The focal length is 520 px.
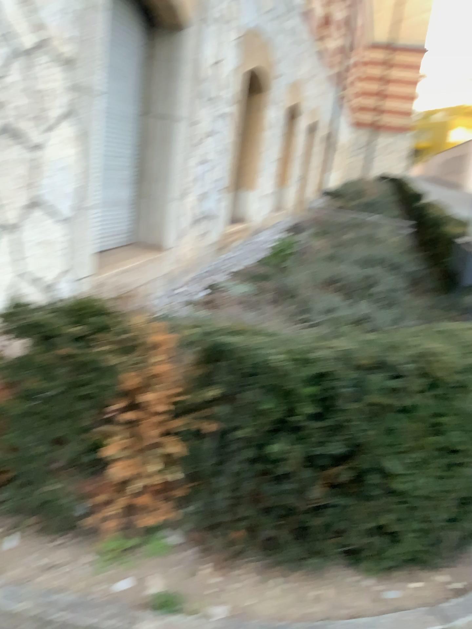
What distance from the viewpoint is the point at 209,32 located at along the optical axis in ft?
14.3

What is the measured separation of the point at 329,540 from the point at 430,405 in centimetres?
60

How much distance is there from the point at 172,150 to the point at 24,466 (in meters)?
3.37

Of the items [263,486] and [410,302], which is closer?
[263,486]

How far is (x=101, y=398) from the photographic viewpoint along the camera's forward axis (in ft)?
5.29

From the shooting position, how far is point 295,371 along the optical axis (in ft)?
5.04

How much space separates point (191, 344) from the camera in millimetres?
1735

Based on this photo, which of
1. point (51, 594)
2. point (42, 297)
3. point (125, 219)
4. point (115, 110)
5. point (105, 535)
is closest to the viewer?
point (51, 594)

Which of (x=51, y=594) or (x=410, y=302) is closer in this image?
(x=51, y=594)

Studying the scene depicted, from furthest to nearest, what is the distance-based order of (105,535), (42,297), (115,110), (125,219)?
1. (125,219)
2. (115,110)
3. (42,297)
4. (105,535)

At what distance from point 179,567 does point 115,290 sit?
2084mm

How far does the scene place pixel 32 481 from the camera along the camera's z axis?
1.67m

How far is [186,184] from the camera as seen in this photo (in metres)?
4.57

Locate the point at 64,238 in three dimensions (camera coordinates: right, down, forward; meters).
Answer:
(-0.95, -0.38, 2.86)

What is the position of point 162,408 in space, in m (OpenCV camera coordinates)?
(-0.24, 0.34, 1.73)

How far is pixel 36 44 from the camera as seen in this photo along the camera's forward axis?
2.35 m

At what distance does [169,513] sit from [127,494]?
0.54ft

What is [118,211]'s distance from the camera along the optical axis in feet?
13.0

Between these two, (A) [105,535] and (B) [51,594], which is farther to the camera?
(A) [105,535]

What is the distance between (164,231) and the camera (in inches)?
182

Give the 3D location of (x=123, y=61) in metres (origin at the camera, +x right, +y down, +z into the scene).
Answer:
(-0.72, -1.57, 3.31)

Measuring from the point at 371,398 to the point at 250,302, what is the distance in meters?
2.36

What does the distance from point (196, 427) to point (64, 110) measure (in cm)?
179
